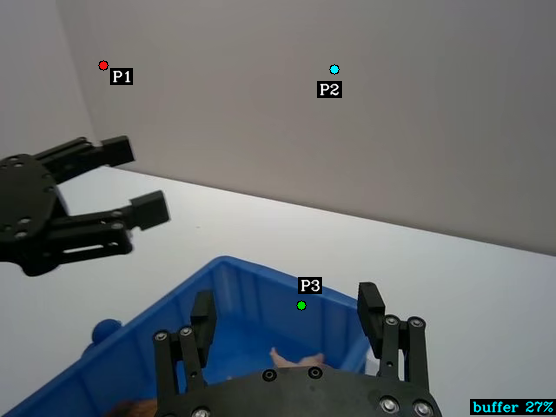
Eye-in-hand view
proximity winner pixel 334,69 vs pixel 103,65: Pixel 334,69
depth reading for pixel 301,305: 12.5 inches
